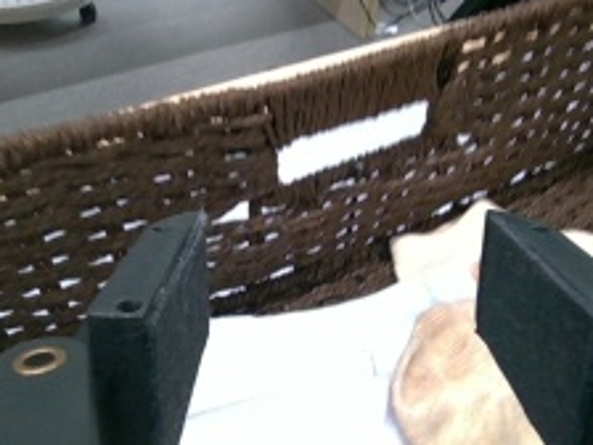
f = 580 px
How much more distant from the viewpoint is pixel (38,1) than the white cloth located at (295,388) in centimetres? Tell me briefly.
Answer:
The extra depth of pixel (38,1) over the white cloth located at (295,388) is 144.9 centimetres.
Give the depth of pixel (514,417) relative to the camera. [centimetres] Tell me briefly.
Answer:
Measured from the camera, pixel (514,417) is 20.9 centimetres away.
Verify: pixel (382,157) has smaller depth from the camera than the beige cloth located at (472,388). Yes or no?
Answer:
no
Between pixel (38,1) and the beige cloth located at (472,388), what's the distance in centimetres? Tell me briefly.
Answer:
Pixel (38,1) and the beige cloth located at (472,388) are 179.5 centimetres apart.
